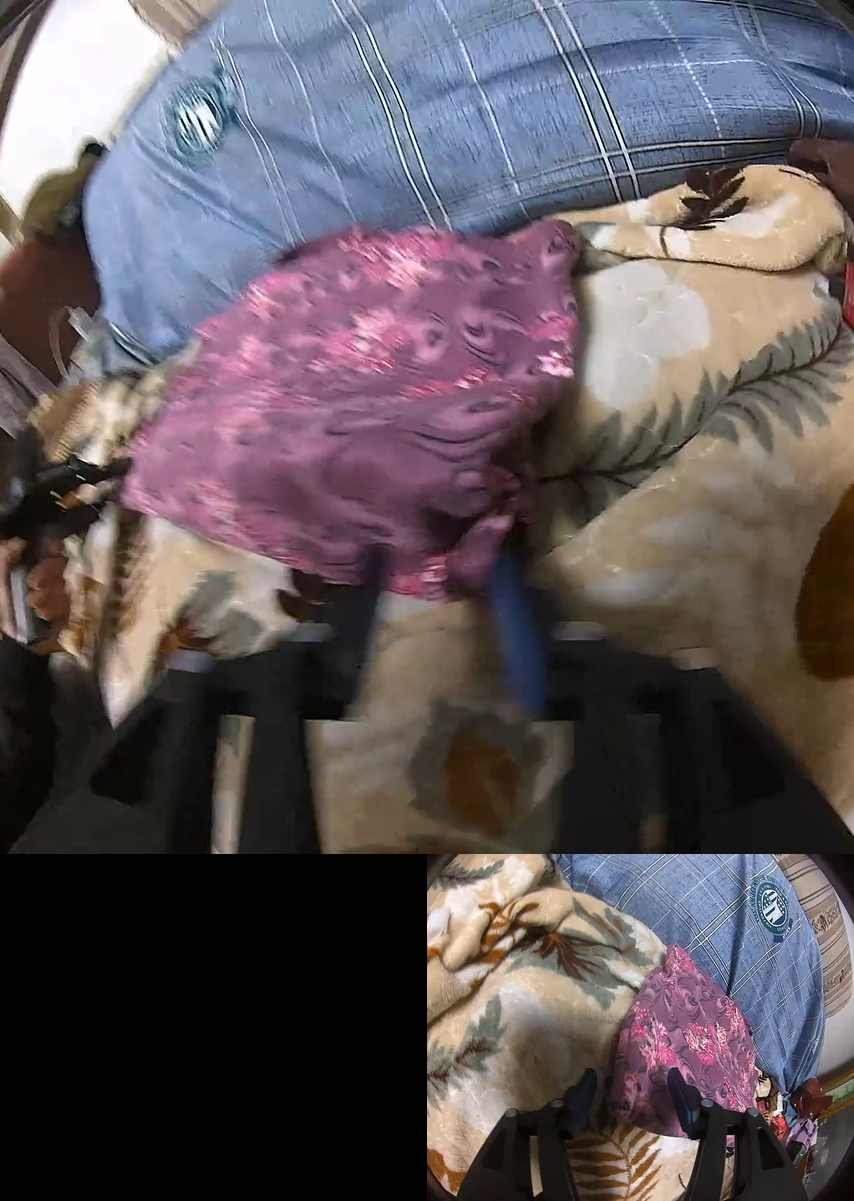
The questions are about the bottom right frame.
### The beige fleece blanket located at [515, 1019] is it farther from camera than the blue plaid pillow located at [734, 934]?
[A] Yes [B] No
[B]

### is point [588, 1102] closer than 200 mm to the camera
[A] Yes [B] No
[A]

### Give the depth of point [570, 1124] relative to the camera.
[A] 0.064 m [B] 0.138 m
[A]

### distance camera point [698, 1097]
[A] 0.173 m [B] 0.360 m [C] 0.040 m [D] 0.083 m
[D]

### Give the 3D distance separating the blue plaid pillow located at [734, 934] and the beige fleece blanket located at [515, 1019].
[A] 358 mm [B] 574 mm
[A]

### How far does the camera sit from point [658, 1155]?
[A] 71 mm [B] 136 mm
[B]

